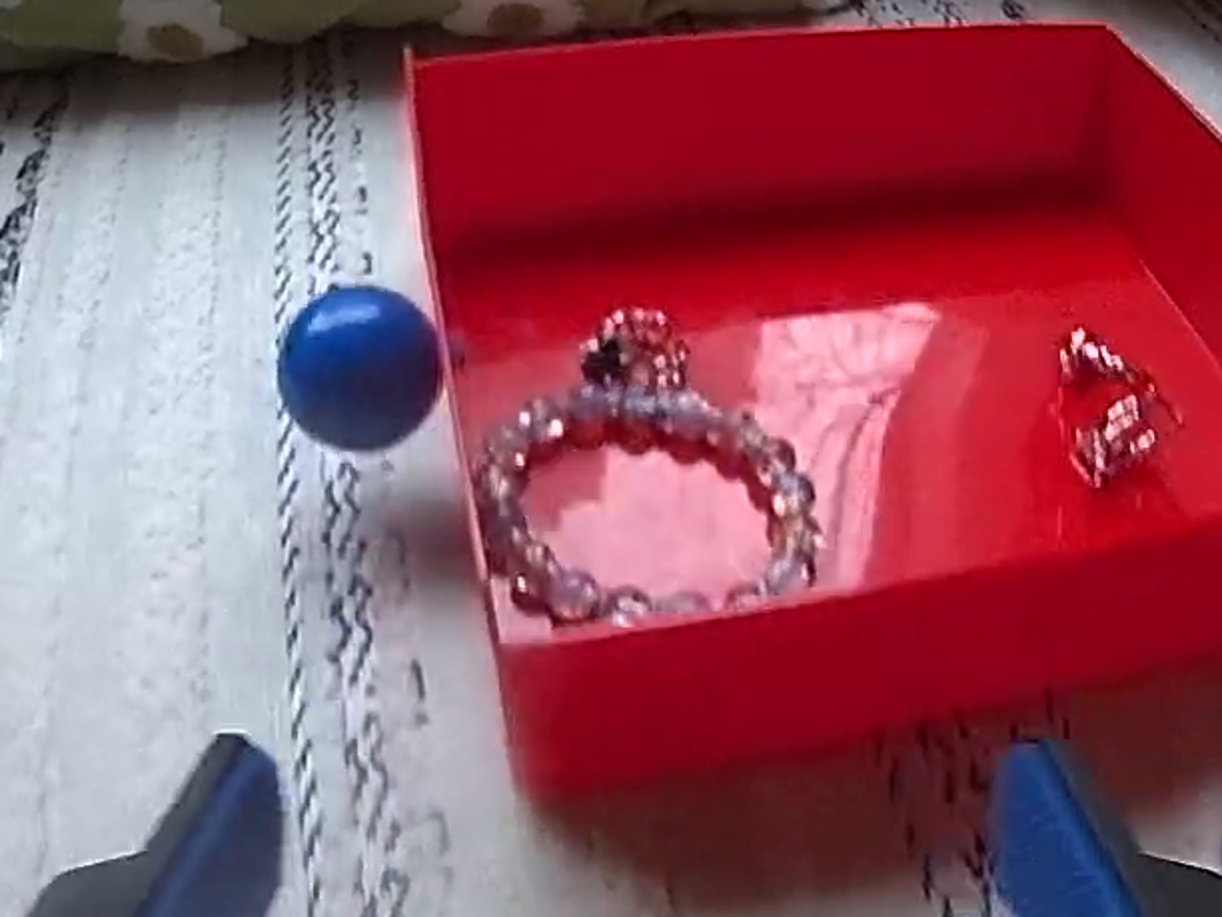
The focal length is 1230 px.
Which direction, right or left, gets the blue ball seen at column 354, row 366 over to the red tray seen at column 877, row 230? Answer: right
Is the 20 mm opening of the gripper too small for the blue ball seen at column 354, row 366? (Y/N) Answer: Y
